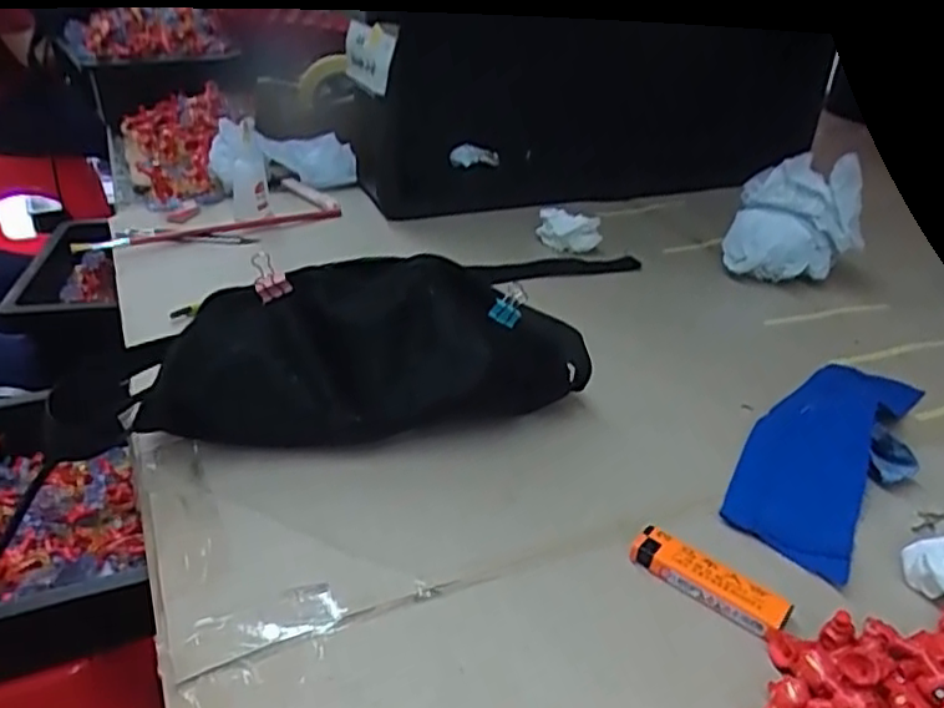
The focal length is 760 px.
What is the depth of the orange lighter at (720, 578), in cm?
39.2
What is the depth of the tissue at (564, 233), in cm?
77.0
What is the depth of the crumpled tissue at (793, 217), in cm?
72.8
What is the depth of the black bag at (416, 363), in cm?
49.1
